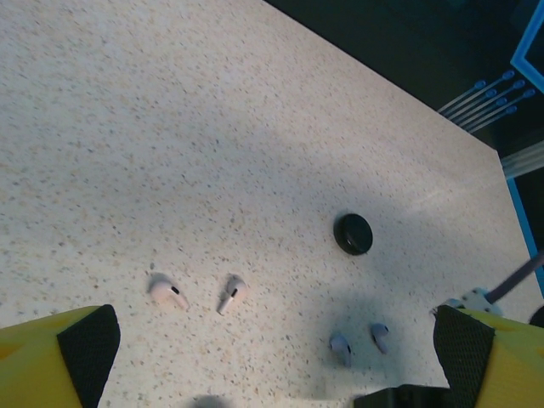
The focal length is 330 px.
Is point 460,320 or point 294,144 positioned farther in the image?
point 294,144

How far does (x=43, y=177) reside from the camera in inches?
9.47

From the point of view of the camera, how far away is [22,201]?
0.747ft

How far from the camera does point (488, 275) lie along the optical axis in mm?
534

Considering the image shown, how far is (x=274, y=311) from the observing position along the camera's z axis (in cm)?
30.3

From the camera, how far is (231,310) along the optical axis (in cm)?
28.1

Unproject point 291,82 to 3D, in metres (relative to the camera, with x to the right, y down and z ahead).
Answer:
(0.027, -0.162, 0.440)

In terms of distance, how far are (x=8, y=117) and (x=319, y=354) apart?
1.060 ft

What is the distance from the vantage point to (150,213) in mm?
274

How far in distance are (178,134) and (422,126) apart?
469 millimetres

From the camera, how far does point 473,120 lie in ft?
2.221

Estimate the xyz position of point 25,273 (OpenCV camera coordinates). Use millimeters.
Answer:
(-162, 46, 214)

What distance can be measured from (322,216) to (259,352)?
0.164m

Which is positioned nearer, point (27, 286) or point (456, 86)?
point (27, 286)

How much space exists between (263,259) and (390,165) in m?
0.281

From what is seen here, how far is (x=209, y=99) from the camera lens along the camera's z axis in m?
0.352

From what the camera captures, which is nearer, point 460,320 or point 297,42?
point 460,320

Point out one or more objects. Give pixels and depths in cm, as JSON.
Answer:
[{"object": "black case", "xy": [353, 234], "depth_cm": 36.8}, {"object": "pink earbuds", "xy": [168, 293], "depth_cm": 24.9}]
